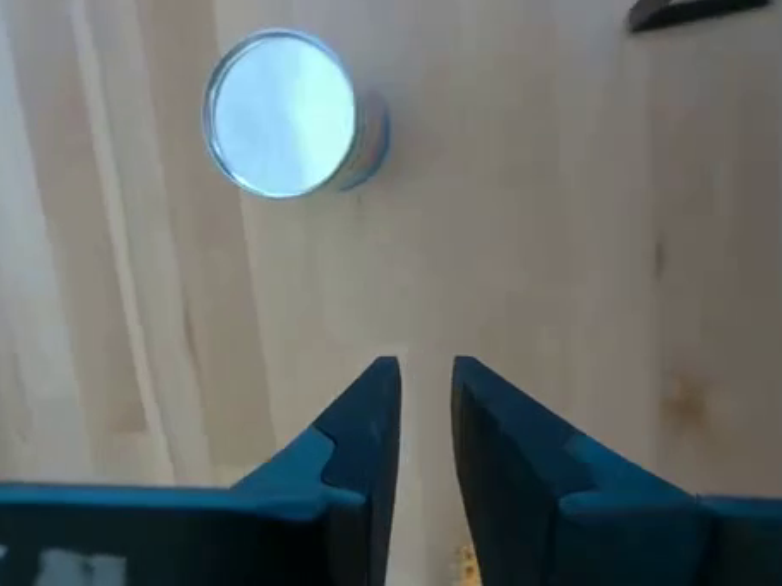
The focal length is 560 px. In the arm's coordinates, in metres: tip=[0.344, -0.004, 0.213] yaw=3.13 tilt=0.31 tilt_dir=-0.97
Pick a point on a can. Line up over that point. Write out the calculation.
Can: pixel (295, 129)
Where the gripper would land: (458, 280)
Offset right in the image ≈ -0.065 m
Offset up in the image ≈ 0.072 m
Image right, in the arm's axes = (cos(yaw), sin(yaw)) = (cos(3.13), sin(3.13)) = (-1.000, 0.012)
Image up, in the arm's axes = (-sin(yaw), cos(yaw)) = (-0.012, -1.000)
Move = offset right × image right + offset up × image up = -0.065 × (-1.000, 0.012) + 0.072 × (-0.012, -1.000) = (0.064, -0.073) m
Goal = tip + move = (0.344, -0.004) + (0.064, -0.073) = (0.408, -0.077) m
Distance to move = √(0.064² + (-0.073)²) = 0.097 m
Lined up before moving (within 0.02 m)? 0.097 ≥ 0.02, so no
